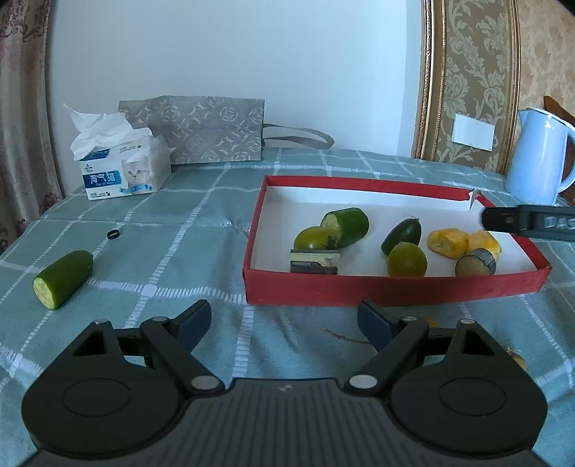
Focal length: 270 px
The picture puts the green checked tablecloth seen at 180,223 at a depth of 29.3 cm.
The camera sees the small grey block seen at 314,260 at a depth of 18.6 cm.
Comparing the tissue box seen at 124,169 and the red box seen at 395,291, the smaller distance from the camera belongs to the red box.
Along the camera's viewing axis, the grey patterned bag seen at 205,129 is 45.2 cm out.
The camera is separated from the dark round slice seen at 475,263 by 19.2 cm.
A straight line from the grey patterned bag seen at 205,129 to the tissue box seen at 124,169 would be 17.7 cm long.
